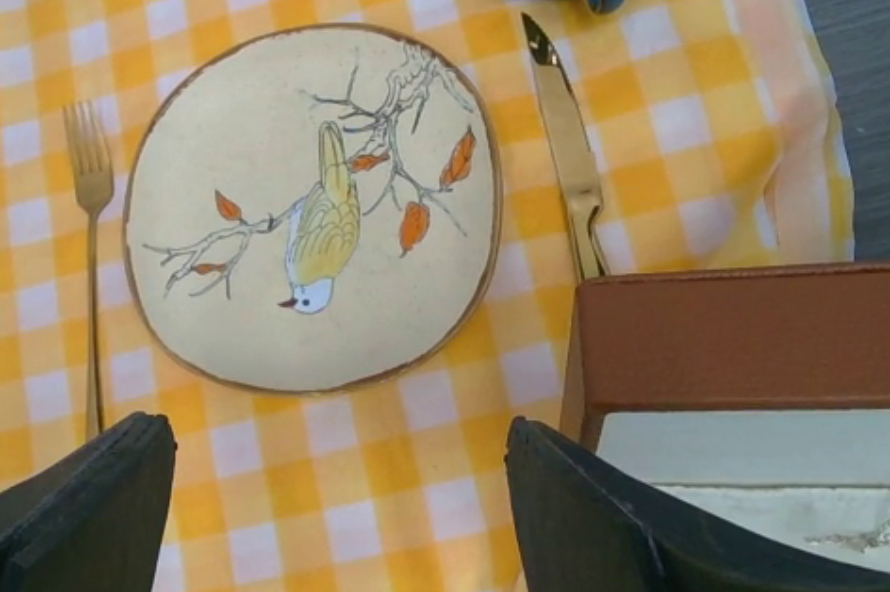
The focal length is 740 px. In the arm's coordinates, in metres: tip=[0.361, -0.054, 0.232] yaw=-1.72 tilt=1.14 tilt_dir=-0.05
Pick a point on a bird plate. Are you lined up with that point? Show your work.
Bird plate: at (312, 197)
Spot straight below the gripper: (437, 489)
Offset right in the image ≈ -0.059 m
Offset up in the image ≈ 0.150 m
Image right, in the arm's axes = (cos(yaw), sin(yaw)) = (cos(-1.72), sin(-1.72)) = (-0.149, -0.989)
Image up, in the arm's axes = (-sin(yaw), cos(yaw)) = (0.989, -0.149)
Move = offset right * image right + offset up * image up = -0.059 * (-0.149, -0.989) + 0.150 * (0.989, -0.149) = (0.157, 0.036) m
Goal = tip + move = (0.361, -0.054) + (0.157, 0.036) = (0.518, -0.018) m
Length of the move = sqrt(0.157^2 + 0.036^2) = 0.161 m
Lined up (within 0.02 m)? 0.161 >= 0.02, so no
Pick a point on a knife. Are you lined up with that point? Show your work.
Knife: at (576, 168)
Spot straight below the gripper: (437, 489)
Offset right in the image ≈ 0.075 m
Offset up in the image ≈ 0.156 m
Image right, in the arm's axes = (cos(yaw), sin(yaw)) = (cos(-1.72), sin(-1.72)) = (-0.149, -0.989)
Image up, in the arm's axes = (-sin(yaw), cos(yaw)) = (0.989, -0.149)
Move = offset right * image right + offset up * image up = 0.075 * (-0.149, -0.989) + 0.156 * (0.989, -0.149) = (0.143, -0.097) m
Goal = tip + move = (0.361, -0.054) + (0.143, -0.097) = (0.504, -0.151) m
Length of the move = sqrt(0.143^2 + (-0.097)^2) = 0.173 m
Lined up (within 0.02 m)? 0.173 >= 0.02, so no
